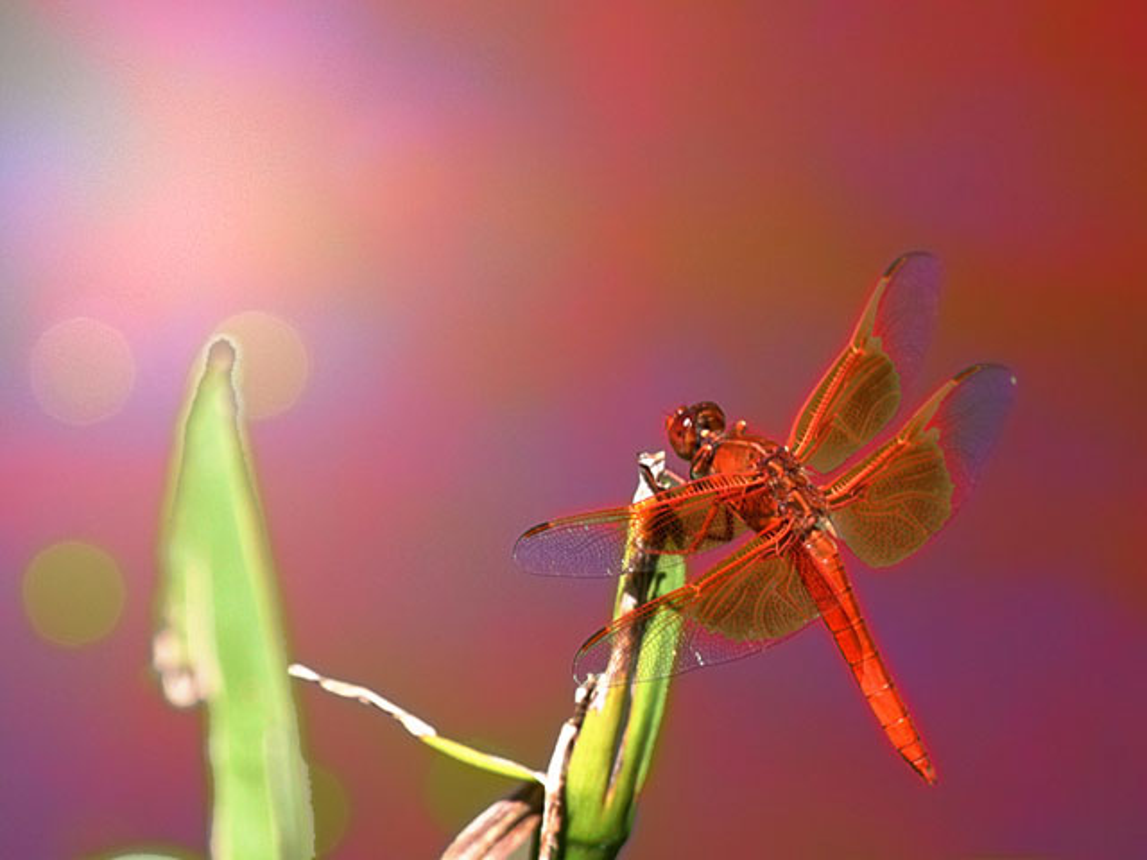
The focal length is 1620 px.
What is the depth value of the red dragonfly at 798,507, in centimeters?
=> 18.0
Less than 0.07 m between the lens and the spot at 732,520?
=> No
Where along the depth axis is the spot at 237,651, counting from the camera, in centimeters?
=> 15.1
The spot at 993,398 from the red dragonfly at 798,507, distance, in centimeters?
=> 3.0
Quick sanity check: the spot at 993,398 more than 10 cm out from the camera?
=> Yes
